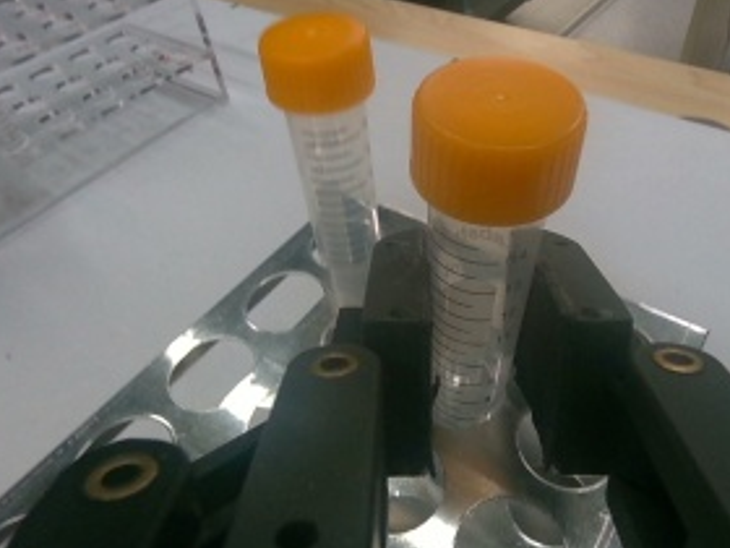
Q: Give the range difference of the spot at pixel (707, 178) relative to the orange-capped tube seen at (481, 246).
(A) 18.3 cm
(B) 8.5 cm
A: (A) 18.3 cm
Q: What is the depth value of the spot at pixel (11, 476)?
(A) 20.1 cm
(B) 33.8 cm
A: (A) 20.1 cm
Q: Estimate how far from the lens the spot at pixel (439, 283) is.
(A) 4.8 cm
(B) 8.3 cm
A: (B) 8.3 cm
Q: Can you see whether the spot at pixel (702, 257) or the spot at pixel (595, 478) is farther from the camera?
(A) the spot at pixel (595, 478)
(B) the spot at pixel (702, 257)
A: (B) the spot at pixel (702, 257)
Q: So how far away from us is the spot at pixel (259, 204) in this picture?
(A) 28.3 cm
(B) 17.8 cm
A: (A) 28.3 cm
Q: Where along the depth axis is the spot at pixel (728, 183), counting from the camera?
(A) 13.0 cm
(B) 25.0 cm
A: (B) 25.0 cm
